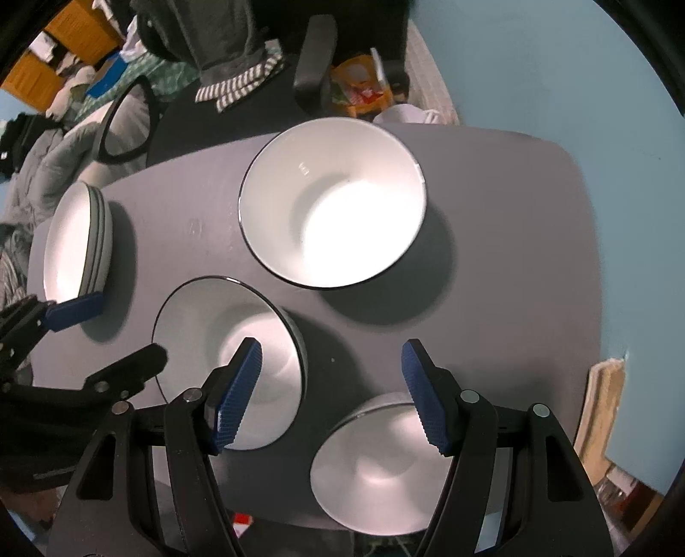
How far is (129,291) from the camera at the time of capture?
0.23m

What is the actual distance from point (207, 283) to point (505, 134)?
11.49 inches

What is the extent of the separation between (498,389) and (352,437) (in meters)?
0.13

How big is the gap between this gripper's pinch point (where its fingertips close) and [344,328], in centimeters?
6.8

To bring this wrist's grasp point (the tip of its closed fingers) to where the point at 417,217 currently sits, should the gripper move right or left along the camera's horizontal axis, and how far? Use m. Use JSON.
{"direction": "right", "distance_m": 0.047}

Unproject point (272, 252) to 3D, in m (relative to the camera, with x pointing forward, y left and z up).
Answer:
(0.163, 0.036, 0.017)

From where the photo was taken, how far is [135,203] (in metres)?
0.24

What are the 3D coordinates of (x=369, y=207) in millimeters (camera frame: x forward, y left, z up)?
(193, -29, 54)

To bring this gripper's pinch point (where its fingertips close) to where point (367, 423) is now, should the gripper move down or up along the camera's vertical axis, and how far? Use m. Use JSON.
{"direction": "down", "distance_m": 0.071}

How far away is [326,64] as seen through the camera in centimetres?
29.5

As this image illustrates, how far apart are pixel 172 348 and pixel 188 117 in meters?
0.64

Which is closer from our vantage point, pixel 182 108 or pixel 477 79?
pixel 477 79

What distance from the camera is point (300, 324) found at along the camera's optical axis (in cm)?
20.2

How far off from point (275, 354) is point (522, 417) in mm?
174

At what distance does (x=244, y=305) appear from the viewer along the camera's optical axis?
0.632ft

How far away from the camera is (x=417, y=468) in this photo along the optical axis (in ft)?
0.54

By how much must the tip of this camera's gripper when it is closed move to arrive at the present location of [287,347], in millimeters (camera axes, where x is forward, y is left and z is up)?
(67, 34, -16)

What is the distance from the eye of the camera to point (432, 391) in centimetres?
7.9

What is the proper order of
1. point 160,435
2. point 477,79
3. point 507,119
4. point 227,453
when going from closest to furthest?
1. point 160,435
2. point 227,453
3. point 507,119
4. point 477,79

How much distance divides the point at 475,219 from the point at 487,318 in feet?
0.27

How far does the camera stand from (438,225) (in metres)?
0.19

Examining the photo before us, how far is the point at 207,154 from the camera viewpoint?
0.753 ft

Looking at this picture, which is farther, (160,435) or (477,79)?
(477,79)

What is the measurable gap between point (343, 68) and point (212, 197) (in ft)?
2.30

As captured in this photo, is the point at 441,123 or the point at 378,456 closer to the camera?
the point at 378,456

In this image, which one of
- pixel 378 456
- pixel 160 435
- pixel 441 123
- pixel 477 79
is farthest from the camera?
pixel 441 123

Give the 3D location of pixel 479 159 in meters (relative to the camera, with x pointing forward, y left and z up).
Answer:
(0.192, -0.133, 0.106)
